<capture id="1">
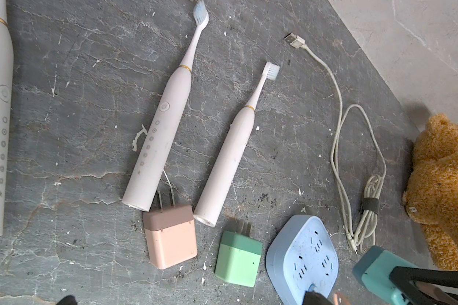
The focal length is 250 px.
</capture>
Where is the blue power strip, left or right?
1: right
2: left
1: right
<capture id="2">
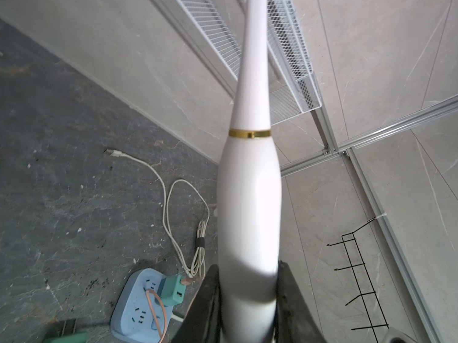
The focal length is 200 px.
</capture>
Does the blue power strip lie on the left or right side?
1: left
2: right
1: left
